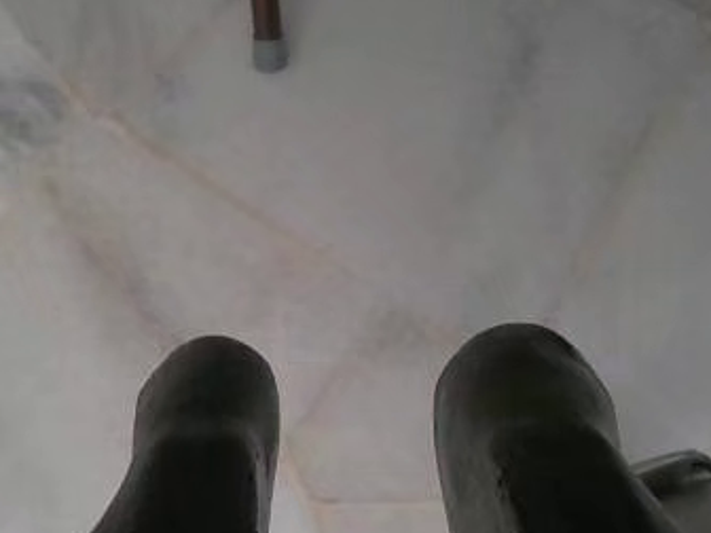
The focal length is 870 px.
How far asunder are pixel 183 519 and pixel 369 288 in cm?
49.9

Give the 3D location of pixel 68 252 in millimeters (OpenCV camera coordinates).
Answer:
(-197, -9, 584)

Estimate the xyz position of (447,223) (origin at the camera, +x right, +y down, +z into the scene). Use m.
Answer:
(0.058, -0.026, 0.560)

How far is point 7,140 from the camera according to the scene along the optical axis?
1.960ft

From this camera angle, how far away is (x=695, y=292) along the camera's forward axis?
21.24 inches

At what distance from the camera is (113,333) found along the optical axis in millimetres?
583

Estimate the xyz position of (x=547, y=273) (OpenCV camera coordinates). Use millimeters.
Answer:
(120, 6, 551)

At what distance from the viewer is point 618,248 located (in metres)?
0.546

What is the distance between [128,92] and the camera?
587 millimetres

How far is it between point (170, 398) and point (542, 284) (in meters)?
0.486

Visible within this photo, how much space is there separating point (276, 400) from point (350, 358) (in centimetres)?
47.3

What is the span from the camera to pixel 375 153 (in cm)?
56.6

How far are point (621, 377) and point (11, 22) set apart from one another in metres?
0.470

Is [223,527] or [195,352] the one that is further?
[195,352]

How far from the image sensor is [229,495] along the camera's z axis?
68 millimetres

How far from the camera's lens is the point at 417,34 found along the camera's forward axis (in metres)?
0.563

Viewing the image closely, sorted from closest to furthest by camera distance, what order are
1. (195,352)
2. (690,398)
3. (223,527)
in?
(223,527) < (195,352) < (690,398)

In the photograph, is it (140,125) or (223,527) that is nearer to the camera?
(223,527)

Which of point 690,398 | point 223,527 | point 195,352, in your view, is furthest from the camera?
point 690,398

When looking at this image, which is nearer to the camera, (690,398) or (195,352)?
(195,352)

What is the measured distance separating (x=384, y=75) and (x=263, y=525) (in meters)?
0.513

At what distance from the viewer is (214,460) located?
7.1 centimetres

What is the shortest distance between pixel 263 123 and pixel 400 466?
0.800 ft
